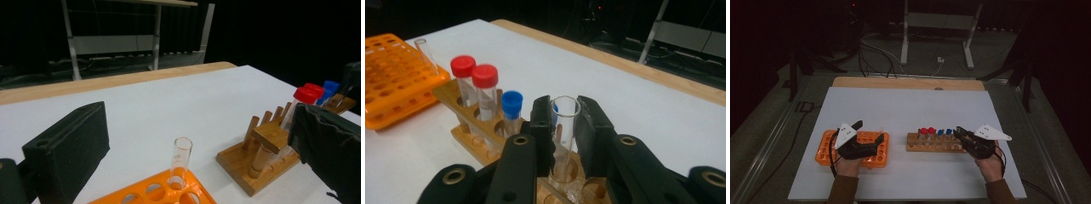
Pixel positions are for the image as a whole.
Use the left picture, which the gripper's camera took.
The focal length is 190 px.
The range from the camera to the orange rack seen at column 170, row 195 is 16.8 cm.
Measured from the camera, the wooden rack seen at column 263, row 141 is 19.8 cm away.
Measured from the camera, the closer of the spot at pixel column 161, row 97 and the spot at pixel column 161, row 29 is the spot at pixel column 161, row 97.
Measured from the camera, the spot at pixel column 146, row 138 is 29.3 cm away.
